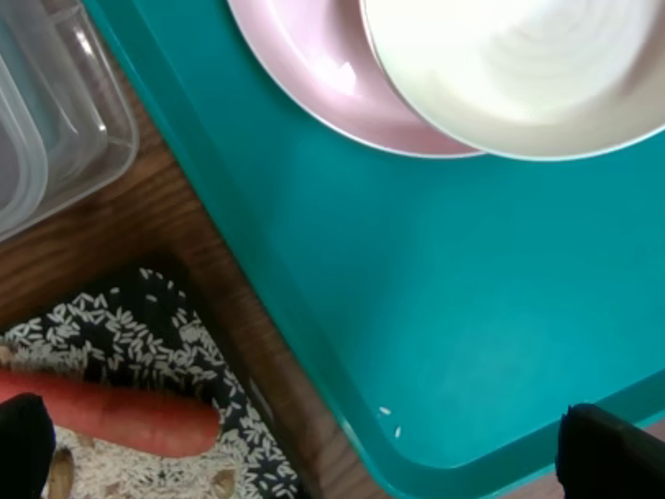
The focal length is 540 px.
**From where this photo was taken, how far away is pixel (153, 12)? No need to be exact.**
~0.22 meters

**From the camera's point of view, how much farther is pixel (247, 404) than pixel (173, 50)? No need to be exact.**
~0.05 meters

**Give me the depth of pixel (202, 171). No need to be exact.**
~0.23 meters

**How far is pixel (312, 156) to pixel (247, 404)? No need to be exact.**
~0.13 meters

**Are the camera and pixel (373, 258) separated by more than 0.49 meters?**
no

